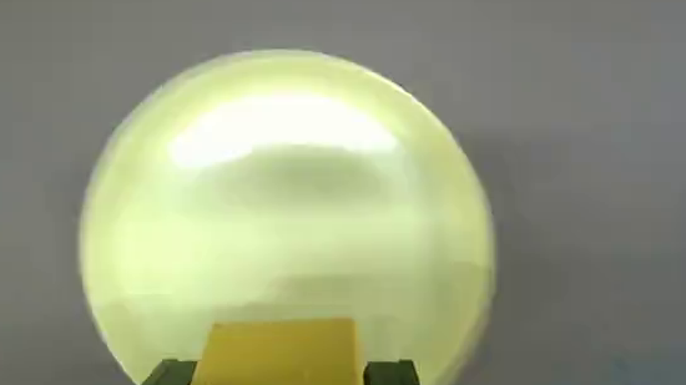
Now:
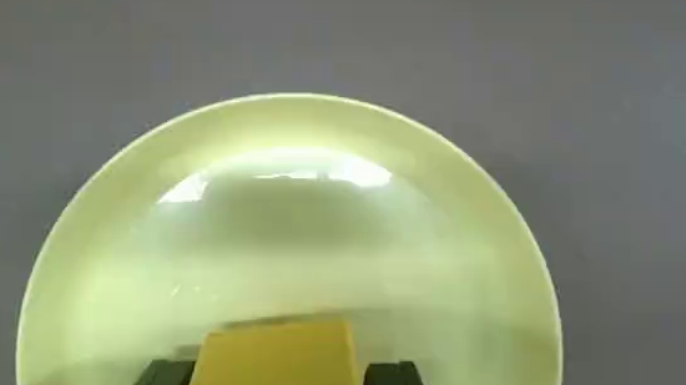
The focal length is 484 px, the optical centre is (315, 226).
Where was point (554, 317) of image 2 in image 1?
[486, 227]
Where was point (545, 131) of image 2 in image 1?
[487, 81]
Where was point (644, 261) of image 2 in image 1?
[568, 186]
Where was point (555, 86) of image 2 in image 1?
[495, 44]
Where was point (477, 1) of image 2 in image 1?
out of view
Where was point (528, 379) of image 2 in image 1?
[467, 276]
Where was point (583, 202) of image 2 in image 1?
[518, 139]
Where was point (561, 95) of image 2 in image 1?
[501, 51]
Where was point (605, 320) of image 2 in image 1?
[536, 234]
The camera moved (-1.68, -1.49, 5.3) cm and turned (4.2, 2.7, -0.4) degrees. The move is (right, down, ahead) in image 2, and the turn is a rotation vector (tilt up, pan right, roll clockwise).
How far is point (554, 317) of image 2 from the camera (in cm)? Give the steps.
In image 1: (486, 227)
Lens distortion: small
With the camera's turn undone = (486, 227) rotated by (-4.2, -2.7, 0.4) degrees = (461, 263)
Shift in x = 461 - 554 = -93 px
Pixels from centre = 461 - 315 = 146 px
Depth = (focal length * move right - pixels from centre * move ahead) / shift = (484 * (-1.68) - 146 * 5.3) / (-93) = (-813.12 - 773.8) / (-93) = -1586.92 / (-93) = 17.1 cm
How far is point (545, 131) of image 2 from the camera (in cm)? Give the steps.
In image 1: (487, 81)
Lens distortion: small
With the camera's turn undone = (487, 81) rotated by (-4.2, -2.7, 0.4) degrees = (460, 122)
Shift in x = 460 - 545 = -85 px
Pixels from centre = 460 - 315 = 145 px
Depth = (focal length * move right - pixels from centre * move ahead) / shift = (484 * (-1.68) - 145 * 5.3) / (-85) = (-813.12 - 768.5) / (-85) = -1581.62 / (-85) = 18.6 cm
